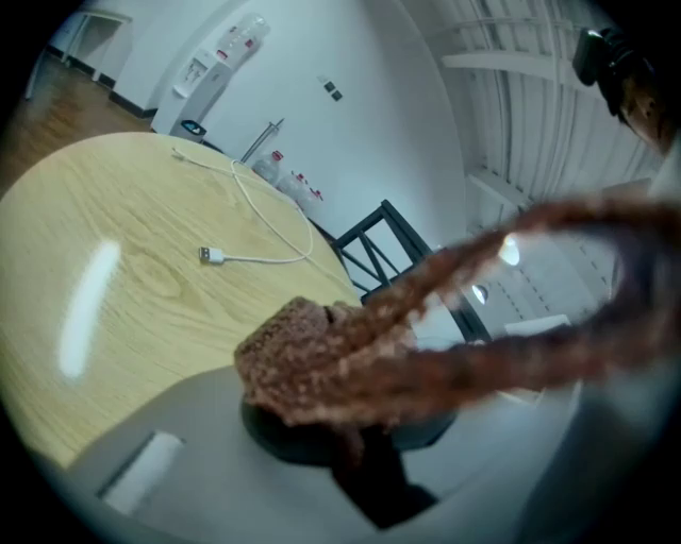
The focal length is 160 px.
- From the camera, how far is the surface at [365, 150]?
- It's 1.51 m away.
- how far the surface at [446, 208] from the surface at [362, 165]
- That's roughly 1.70 m.
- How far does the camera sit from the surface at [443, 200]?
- I'd say 2.19 m.
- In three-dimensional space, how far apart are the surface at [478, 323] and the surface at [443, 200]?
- That's roughly 2.46 m.
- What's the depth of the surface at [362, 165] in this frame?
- The camera is 1.63 m from the surface at [362, 165].
